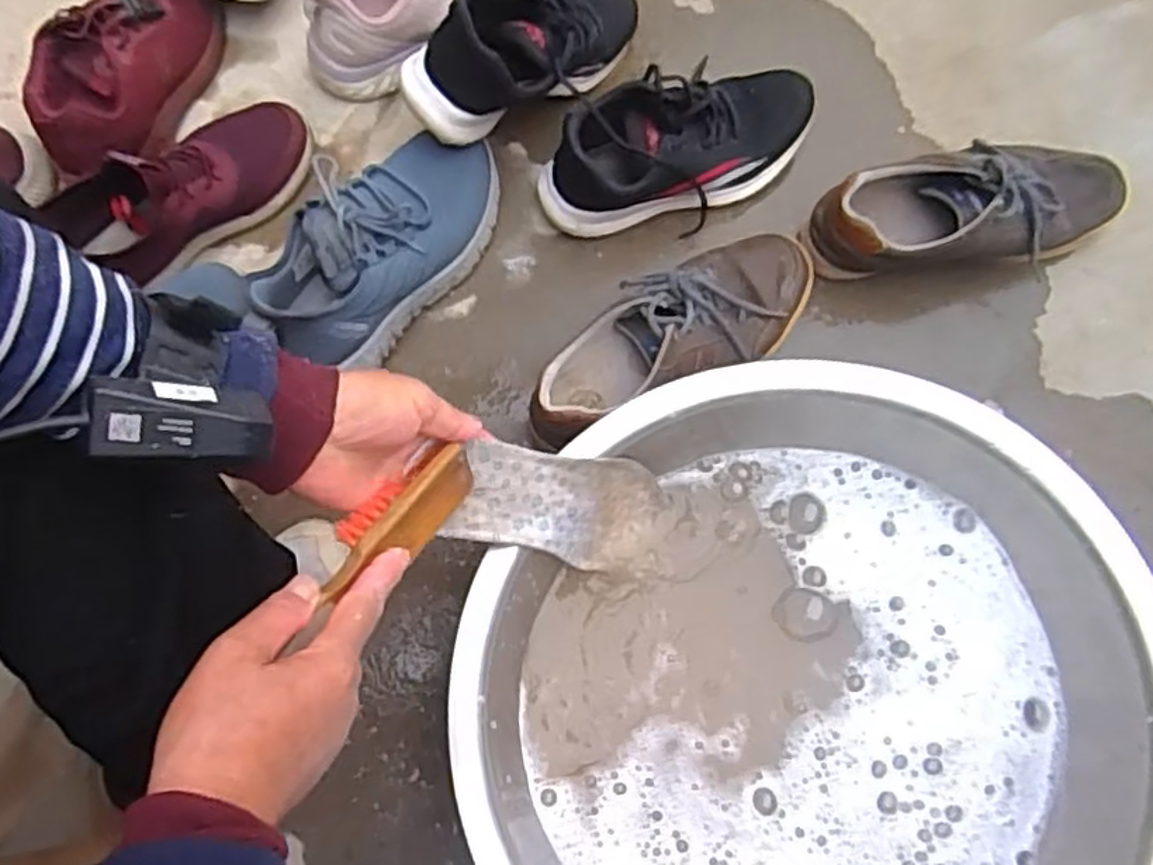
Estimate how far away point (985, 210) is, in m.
0.67
